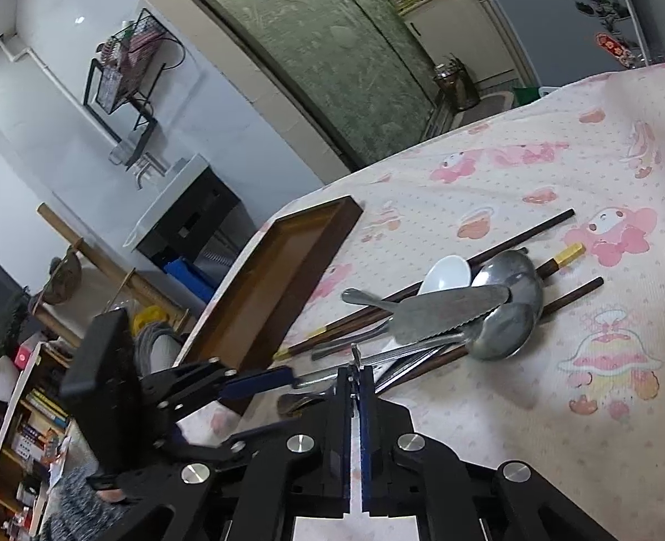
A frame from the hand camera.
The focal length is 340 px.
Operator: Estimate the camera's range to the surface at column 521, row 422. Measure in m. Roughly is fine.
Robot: 0.14 m
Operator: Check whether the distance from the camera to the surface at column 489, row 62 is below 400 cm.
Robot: yes
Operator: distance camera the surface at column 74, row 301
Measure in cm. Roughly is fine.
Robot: 138 cm
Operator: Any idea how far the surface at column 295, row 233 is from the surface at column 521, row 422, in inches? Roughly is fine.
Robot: 16 in
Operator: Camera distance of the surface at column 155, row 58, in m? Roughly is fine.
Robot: 0.84 m
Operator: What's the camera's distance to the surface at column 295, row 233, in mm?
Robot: 502 mm
